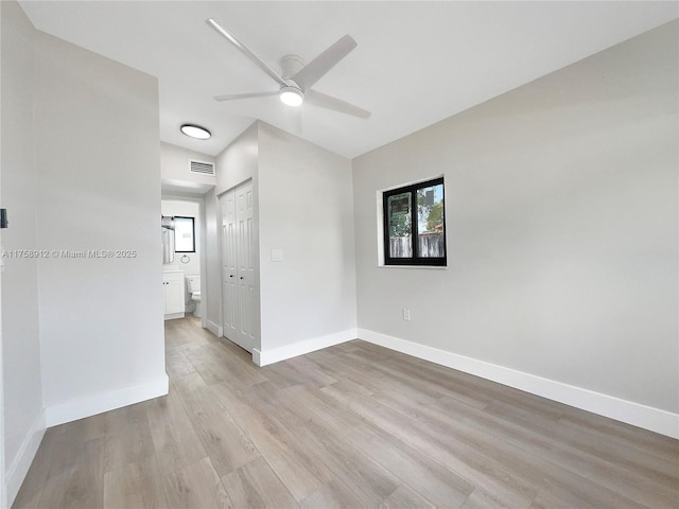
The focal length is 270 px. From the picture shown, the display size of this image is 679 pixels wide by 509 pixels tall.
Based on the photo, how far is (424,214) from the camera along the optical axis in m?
3.04

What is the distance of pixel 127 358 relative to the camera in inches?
84.6

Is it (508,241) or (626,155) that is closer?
(626,155)

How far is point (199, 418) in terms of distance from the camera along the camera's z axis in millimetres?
1927

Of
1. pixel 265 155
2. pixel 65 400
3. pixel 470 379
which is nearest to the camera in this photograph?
pixel 65 400

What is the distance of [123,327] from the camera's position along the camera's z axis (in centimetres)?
214

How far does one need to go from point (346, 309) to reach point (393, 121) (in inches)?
90.0

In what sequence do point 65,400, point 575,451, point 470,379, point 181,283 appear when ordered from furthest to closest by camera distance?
point 181,283 → point 470,379 → point 65,400 → point 575,451

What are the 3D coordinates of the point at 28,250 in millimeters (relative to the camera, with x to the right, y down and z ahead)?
(-1934, -23, 1688)

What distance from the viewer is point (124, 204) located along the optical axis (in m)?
2.16

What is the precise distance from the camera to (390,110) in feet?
8.55

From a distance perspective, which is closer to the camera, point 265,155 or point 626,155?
point 626,155

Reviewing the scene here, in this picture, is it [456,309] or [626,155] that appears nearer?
[626,155]

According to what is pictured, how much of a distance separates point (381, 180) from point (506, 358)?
2.25 meters

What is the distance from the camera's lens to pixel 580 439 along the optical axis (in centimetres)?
163

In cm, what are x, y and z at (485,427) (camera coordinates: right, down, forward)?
(94, 112, 176)

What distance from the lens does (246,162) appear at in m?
3.07

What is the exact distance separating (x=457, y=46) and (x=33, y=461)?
11.9ft

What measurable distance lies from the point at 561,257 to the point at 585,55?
138 centimetres

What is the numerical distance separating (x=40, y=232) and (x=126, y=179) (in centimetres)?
65

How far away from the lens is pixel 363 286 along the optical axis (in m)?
3.61

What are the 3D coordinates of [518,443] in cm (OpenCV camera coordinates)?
(106, 112, 161)

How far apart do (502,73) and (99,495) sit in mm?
3546
